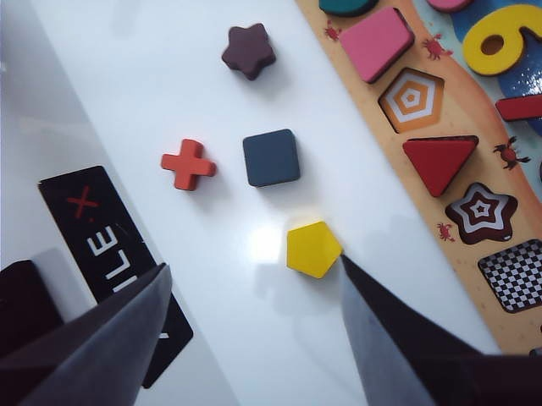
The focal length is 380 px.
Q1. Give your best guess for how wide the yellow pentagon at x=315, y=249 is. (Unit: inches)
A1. 1.3 inches, roughly.

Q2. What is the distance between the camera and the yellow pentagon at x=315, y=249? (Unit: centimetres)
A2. It's roughly 23.4 centimetres from the lens.

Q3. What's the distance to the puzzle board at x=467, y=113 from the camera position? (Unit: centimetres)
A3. Close to 20.6 centimetres.

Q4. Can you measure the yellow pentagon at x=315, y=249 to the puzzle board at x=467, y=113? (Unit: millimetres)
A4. They're about 112 millimetres apart.

